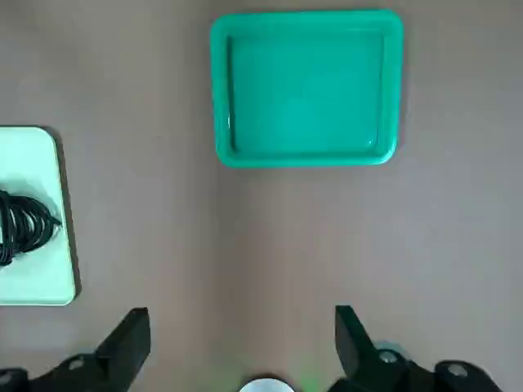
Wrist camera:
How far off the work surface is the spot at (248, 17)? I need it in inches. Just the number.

0.9

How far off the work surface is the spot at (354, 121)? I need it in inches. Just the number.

0.0

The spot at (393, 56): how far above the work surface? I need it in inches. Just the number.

0.6

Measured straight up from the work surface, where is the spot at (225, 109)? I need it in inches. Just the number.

0.7

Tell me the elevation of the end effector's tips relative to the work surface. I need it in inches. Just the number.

18.7

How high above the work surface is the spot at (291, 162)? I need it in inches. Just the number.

0.8

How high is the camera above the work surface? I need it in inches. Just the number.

24.2

